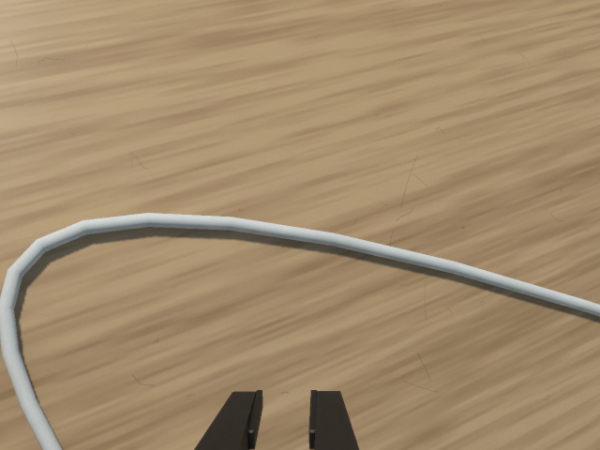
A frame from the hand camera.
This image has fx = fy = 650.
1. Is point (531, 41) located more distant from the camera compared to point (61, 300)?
yes
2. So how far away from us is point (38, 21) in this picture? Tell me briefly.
Estimated at 10.2 inches.
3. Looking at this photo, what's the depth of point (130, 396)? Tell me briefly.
Point (130, 396) sits about 9.1 inches away.
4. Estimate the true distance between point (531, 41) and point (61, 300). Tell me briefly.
Somewhere around 10.2 inches.
